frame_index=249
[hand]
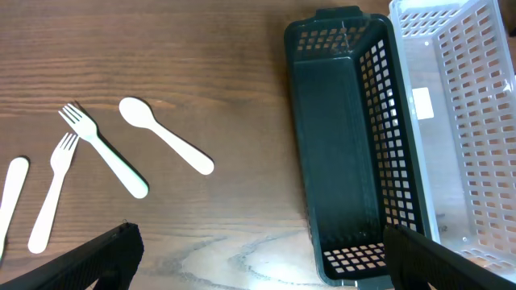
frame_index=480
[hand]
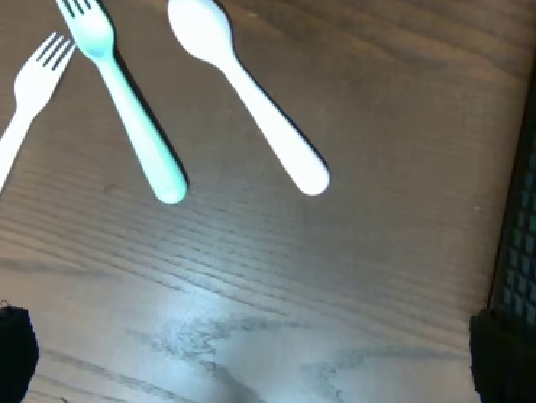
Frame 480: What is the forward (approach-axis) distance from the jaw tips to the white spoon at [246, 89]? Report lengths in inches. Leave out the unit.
9.0
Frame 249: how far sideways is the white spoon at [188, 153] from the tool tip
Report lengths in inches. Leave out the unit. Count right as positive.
-3.9
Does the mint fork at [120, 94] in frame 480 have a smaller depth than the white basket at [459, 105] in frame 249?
Yes.
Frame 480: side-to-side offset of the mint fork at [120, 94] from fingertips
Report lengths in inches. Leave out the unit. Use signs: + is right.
-3.3
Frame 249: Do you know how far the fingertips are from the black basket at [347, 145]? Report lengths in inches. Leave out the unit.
11.9
